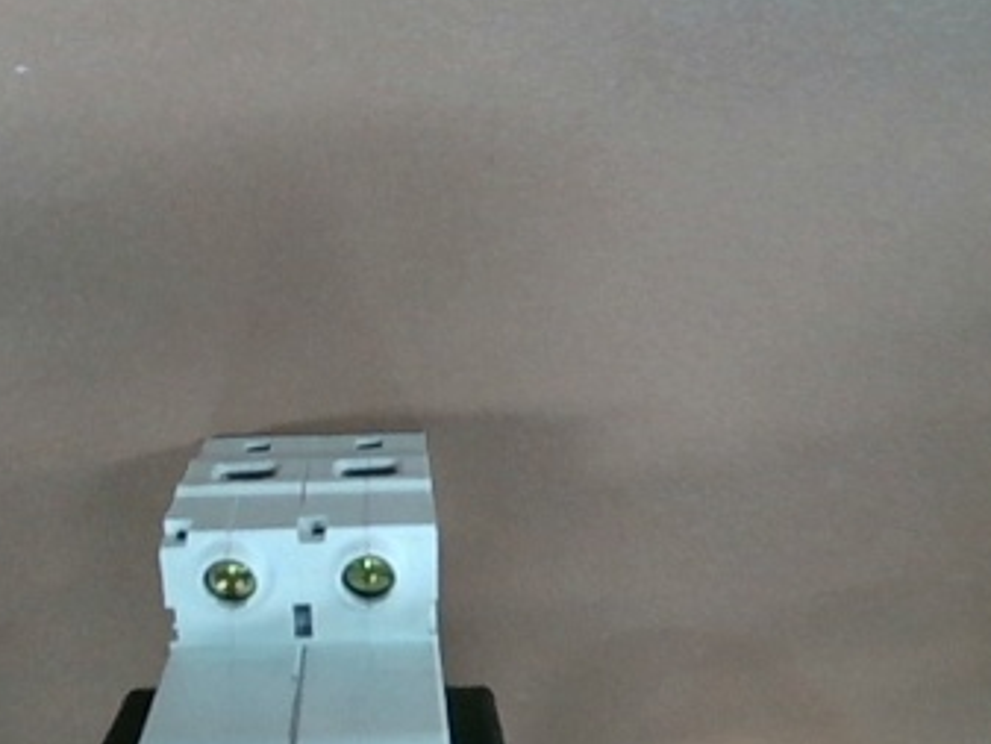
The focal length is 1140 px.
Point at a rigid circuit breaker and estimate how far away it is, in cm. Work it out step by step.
Pixel: (295, 742)
Edge pixels: (141, 740), (447, 732)
Size in pixels = sqrt((447 - 141)^2 + (740 - 732)^2) = 306 px
True size ≈ 3.5 cm
Depth = focal length * true size / size in pixels = 1140 * 3.5 / 306 = 13.0 cm
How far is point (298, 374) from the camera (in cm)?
18.4
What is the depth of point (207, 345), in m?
0.183
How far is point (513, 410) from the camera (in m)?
0.185
